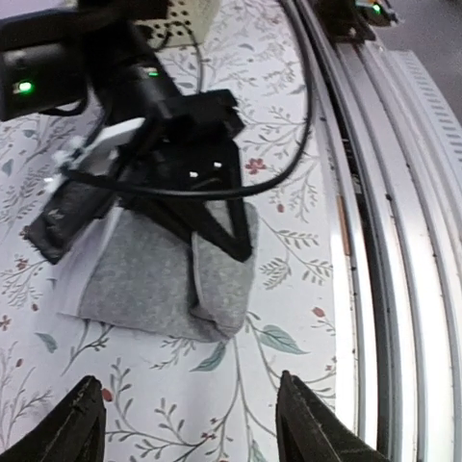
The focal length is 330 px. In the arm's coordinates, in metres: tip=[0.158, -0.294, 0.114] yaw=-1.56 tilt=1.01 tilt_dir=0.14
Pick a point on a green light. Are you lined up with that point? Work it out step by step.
Green light: pixel (24, 88)
Going straight down, the gripper lands at: (226, 400)
Error right in the picture ≈ -0.099 m
Error up in the picture ≈ 0.159 m
Picture right, in the arm's axes = (cos(yaw), sin(yaw)) = (cos(-1.56), sin(-1.56)) = (0.011, -1.000)
Picture up, in the arm's axes = (-sin(yaw), cos(yaw)) = (1.000, 0.011)
Move = error right × picture right + error up × picture up = -0.099 × (0.011, -1.000) + 0.159 × (1.000, 0.011) = (0.158, 0.101) m
Target = tip + move = (0.158, -0.294) + (0.158, 0.101) = (0.316, -0.193) m
Length of the move = √(0.158² + 0.101²) = 0.188 m
Lined up (within 0.02 m)? 0.188 ≥ 0.02, so no
